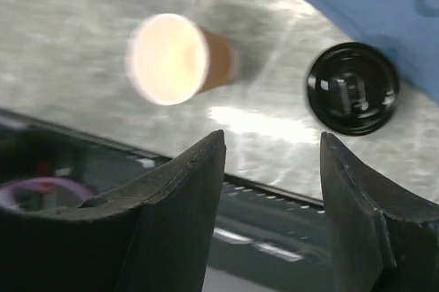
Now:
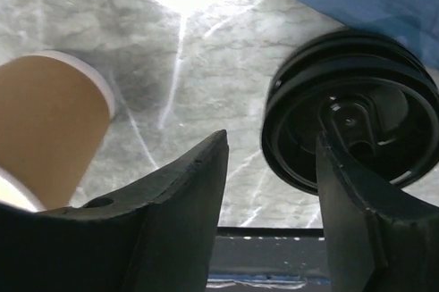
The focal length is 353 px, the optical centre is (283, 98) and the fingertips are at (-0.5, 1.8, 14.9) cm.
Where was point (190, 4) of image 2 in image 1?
[291, 26]
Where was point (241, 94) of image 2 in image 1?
[301, 79]
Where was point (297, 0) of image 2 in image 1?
[342, 33]
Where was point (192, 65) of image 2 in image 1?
[281, 57]
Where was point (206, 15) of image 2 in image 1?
[298, 32]
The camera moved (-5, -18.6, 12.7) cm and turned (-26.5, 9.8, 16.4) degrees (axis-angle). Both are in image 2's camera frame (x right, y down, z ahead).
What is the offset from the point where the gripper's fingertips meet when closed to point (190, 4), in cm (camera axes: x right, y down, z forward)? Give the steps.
Match in image 1: (291, 26)
Lens distortion: small
Without the rotation = (291, 26) rotated by (26.5, -9.8, -16.4) degrees = (170, -168)
Disparity in y = -168 - 4 = -172 px
Pixels from centre = -168 - 98 = -266 px
Depth = (focal length * move down - pixels from centre * move ahead) / disparity = (353 * (-18.6) - (-266) * 12.7) / (-172) = (-6565.8 - (-3378.2)) / (-172) = -3187.6 / (-172) = 18.5 cm
Right of the camera = (x - centre x) * depth / focal length = (190 - 283) * 18.5 / 353 = -4.9 cm
Down from the camera = (y - centre y) * depth / focal length = (4 - 98) * 18.5 / 353 = -4.9 cm
Offset = (right, down, depth) - fingertips = (-4.9, -4.9, 18.5) - (-0.5, 1.8, 14.9) = (-4.4, -6.7, 3.6) cm
If I closed now, would that point be between the fingertips? no
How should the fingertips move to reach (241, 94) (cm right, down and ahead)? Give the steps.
Match in image 1: (301, 79)
Lens distortion: small
Without the rotation = (301, 79) rotated by (26.5, -9.8, -16.4) degrees = (205, -97)
Disparity in y = -97 - 94 = -191 px
Pixels from centre = -97 - 98 = -195 px
Depth = (focal length * move down - pixels from centre * move ahead) / disparity = (353 * (-18.6) - (-195) * 12.7) / (-191) = (-6565.8 - (-2476.5)) / (-191) = -4089.3 / (-191) = 21.4 cm
Right of the camera = (x - centre x) * depth / focal length = (241 - 283) * 21.4 / 353 = -2.5 cm
Down from the camera = (y - centre y) * depth / focal length = (94 - 98) * 21.4 / 353 = -0.2 cm
Offset = (right, down, depth) - fingertips = (-2.5, -0.2, 21.4) - (-0.5, 1.8, 14.9) = (-2.0, -2.0, 6.5) cm
If I closed now, would that point be between the fingertips? no
